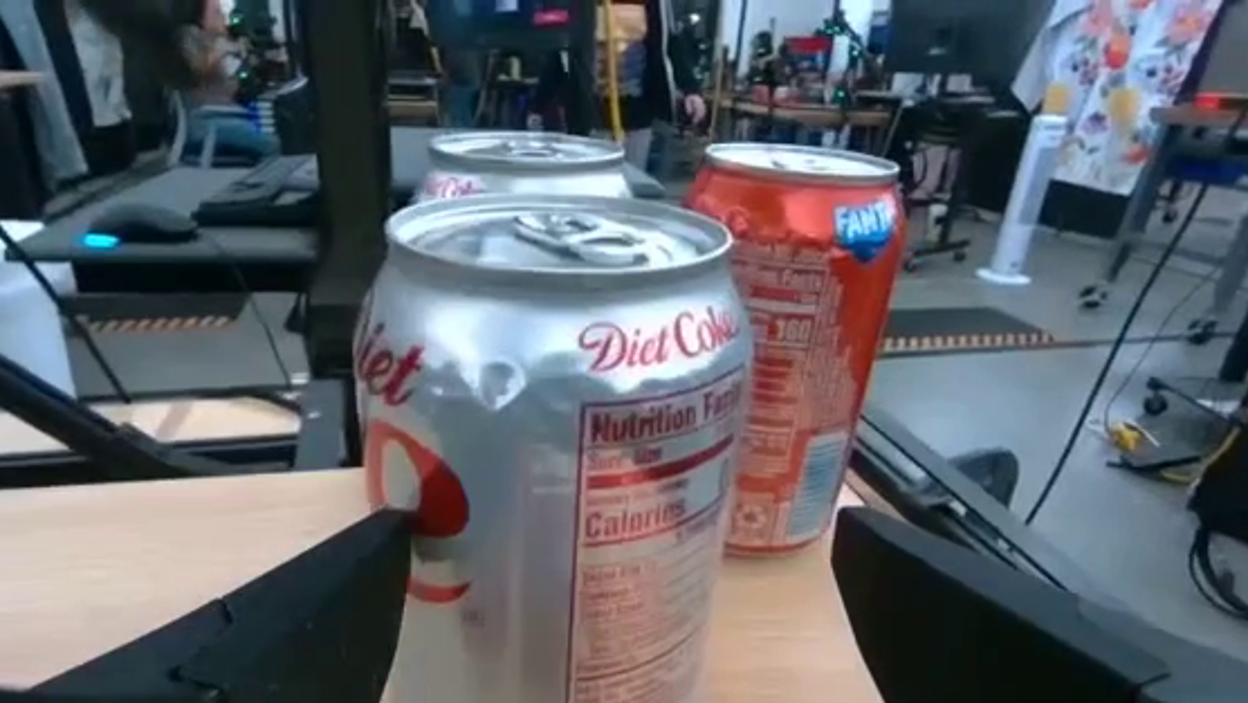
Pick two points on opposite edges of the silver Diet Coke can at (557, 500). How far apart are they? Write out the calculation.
Physical span ≈ 5.9 cm
Edge pixels: (371, 500), (728, 500)
Span in pixels = 728 - 371 = 357 px
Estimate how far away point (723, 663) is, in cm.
20.0
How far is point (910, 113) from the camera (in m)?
4.277
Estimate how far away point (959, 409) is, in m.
2.624
